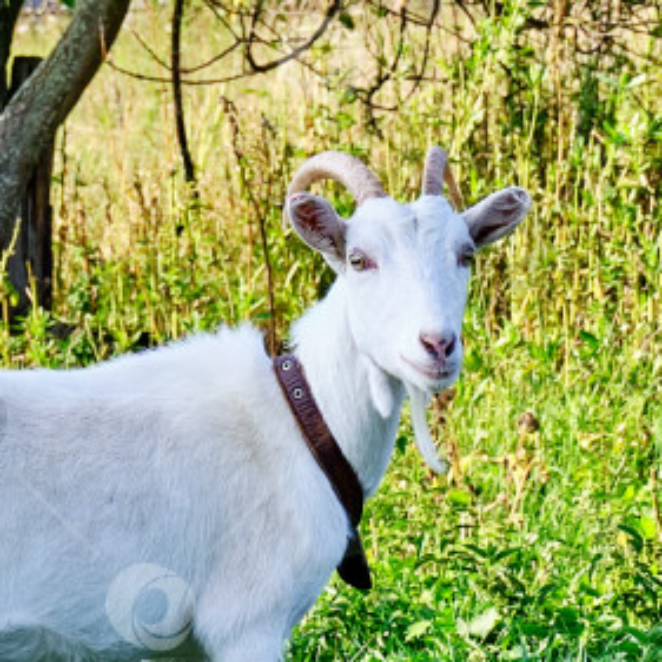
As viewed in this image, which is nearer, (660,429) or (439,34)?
(660,429)

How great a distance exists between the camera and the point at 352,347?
27.6ft

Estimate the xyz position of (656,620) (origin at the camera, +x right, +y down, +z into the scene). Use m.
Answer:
(0.87, 0.78, 10.98)

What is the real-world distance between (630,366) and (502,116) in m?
1.51

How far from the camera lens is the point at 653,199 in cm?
1500

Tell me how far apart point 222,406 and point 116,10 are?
8.90 m

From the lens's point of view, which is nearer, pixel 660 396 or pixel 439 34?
pixel 660 396

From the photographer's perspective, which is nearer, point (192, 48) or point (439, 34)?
point (439, 34)

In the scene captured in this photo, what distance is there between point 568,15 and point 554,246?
3.74 feet

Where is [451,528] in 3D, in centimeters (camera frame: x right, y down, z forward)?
(35, 58, 1198)

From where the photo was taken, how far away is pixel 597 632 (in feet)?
35.3

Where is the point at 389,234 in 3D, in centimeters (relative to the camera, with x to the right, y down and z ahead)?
(12, -19, 809)

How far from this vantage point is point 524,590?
437 inches

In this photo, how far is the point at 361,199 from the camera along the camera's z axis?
8428 mm

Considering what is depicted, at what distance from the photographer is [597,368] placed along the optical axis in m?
14.0

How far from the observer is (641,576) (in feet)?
36.1

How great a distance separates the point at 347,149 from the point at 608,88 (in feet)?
3.13

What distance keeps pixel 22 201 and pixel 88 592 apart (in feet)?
30.9

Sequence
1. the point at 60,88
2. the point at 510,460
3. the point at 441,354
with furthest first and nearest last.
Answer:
1. the point at 60,88
2. the point at 510,460
3. the point at 441,354

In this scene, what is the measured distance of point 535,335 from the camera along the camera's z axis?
47.8 feet

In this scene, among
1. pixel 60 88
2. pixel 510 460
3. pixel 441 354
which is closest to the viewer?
pixel 441 354

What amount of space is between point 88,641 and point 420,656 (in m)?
3.12

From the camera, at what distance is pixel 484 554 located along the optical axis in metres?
11.2
